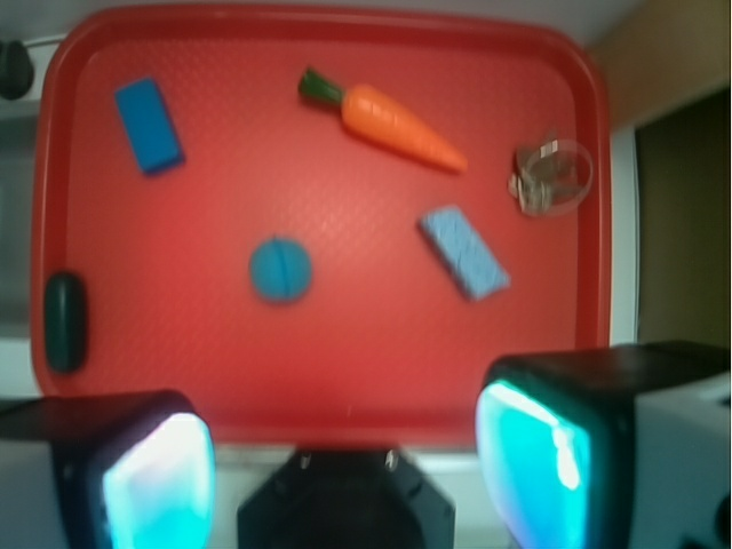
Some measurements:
If a scanner read this picture from top to bottom, which of the blue sponge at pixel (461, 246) or the orange carrot would get scanned last?
a. the blue sponge
b. the orange carrot
a
Sweeping your eyes right to left across the picture, which one do you see second, the blue sponge or the dimpled blue ball?
a. the blue sponge
b. the dimpled blue ball
b
If you pan a magnifier upward starting at the photo's bottom edge, which of the blue sponge or the orange carrot does it pass over first?
a. the orange carrot
b. the blue sponge
b
To touch the blue sponge and then the dimpled blue ball, should the gripper travel to the right or left?
a. right
b. left
b
